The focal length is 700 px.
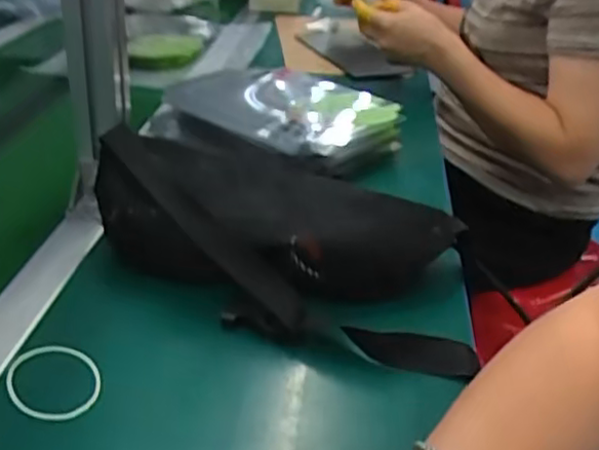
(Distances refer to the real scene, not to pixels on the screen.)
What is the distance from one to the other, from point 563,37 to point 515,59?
86mm

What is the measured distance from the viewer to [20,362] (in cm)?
43.0

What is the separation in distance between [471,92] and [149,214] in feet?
1.841

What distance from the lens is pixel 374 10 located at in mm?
839

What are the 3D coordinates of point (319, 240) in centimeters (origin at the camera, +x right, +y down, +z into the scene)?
(1.4, 1.1, 48.9)

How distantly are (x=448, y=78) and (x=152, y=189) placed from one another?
558 millimetres

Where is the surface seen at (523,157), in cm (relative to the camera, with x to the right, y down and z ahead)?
(28.4, -8.5, 89.5)

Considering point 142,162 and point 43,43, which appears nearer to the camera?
point 142,162

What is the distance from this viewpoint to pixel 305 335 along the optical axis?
1.559 ft

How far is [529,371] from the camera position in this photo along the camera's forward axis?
14.92 inches

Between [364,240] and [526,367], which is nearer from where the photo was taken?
[526,367]

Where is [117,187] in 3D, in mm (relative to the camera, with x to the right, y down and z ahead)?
(-135, -28, 516)

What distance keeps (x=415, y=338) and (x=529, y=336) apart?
8.0 centimetres

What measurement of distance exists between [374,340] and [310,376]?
0.157 feet

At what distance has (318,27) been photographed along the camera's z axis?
106.2 centimetres

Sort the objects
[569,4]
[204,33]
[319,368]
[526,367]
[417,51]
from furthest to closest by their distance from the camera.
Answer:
[204,33]
[417,51]
[569,4]
[319,368]
[526,367]

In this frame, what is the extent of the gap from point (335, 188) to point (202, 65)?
45.4 cm

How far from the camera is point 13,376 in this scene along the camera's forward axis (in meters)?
0.419

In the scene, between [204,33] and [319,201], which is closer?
[319,201]

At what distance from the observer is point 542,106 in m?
0.867

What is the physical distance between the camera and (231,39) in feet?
3.406

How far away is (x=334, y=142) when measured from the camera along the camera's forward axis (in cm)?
67.4

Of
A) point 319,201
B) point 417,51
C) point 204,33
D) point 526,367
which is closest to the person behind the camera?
point 526,367
